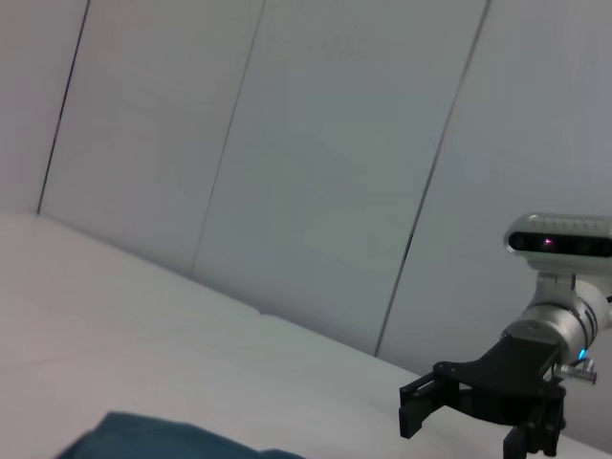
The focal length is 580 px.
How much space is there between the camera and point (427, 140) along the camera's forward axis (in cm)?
94.1

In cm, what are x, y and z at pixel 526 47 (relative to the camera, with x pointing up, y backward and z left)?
(27.9, -87.9, -33.8)

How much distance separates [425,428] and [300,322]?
1.187 feet

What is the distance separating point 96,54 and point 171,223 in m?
0.387

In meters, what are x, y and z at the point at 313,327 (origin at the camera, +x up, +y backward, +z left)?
(-0.164, -1.017, -0.024)

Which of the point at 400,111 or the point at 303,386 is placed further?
the point at 400,111

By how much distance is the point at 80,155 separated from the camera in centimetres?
122.2

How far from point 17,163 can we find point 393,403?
0.885m

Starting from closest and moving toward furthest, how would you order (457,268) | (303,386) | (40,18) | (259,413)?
(259,413)
(303,386)
(457,268)
(40,18)

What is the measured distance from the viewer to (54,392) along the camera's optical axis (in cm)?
54.0

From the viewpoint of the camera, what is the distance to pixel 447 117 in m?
0.927

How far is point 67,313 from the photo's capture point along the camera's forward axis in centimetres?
74.8

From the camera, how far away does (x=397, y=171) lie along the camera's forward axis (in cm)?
96.2

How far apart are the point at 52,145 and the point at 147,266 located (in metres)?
0.363

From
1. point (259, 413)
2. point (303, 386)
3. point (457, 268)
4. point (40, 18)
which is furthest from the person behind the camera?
point (40, 18)

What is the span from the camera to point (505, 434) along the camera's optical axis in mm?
770

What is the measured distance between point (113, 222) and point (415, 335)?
649mm

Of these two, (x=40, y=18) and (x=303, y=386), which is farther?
(x=40, y=18)

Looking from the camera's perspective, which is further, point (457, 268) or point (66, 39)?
point (66, 39)

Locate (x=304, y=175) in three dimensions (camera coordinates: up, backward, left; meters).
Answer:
(0.104, -1.031, -0.009)

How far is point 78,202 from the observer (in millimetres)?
1229

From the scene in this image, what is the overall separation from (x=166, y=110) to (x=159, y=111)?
0.018 metres

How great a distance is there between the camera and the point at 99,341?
0.686 m
